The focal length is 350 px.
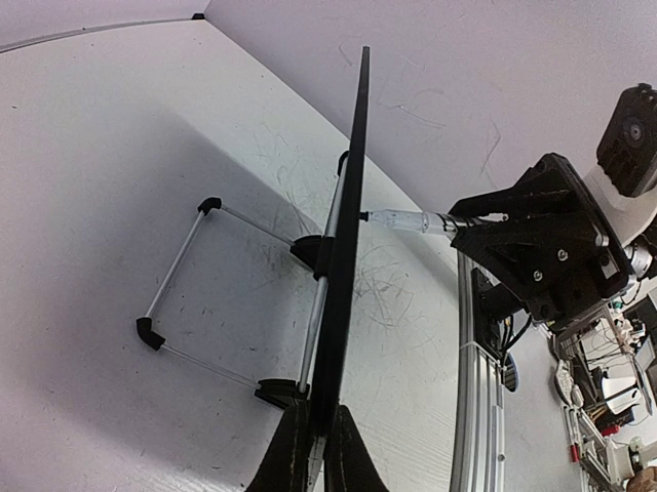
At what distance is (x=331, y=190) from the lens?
500 mm

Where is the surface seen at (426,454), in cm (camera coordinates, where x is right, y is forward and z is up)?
(11.6, 31.9, -23.4)

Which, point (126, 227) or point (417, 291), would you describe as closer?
point (126, 227)

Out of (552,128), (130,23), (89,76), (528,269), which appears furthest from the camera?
(552,128)

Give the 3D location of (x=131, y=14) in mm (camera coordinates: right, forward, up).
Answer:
(-318, 448, 381)

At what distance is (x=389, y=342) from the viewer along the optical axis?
15.30 inches

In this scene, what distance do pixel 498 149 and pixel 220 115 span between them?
505mm

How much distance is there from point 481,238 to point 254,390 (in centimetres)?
20.0

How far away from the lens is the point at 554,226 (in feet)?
0.50

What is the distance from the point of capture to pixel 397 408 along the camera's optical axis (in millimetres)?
335

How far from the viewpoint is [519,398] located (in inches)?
20.02

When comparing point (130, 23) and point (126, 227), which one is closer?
point (126, 227)

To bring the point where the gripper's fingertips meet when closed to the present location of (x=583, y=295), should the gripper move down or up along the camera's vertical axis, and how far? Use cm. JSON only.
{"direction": "up", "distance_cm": 1.9}

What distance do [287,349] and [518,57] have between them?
0.61 m

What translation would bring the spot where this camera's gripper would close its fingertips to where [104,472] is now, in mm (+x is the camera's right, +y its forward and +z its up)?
(-130, 56, -89)

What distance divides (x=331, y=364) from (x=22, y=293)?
22.6 centimetres

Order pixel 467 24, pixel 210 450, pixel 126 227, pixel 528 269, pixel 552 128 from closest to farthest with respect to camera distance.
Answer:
pixel 528 269, pixel 210 450, pixel 126 227, pixel 467 24, pixel 552 128

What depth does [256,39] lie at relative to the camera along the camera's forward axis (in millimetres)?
634

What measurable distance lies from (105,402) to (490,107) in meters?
0.69

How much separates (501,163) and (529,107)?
126 millimetres

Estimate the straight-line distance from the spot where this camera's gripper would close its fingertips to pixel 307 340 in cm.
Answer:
22.2

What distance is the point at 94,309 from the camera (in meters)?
0.21

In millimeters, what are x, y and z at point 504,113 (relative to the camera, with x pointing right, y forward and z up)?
(346, 562, 236)

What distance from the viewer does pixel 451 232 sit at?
161mm

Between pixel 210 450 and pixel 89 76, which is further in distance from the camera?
pixel 89 76

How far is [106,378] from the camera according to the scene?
0.19m

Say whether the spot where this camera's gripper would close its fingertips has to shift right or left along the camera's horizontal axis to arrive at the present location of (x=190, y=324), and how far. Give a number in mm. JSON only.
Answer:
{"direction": "left", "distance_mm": 100}
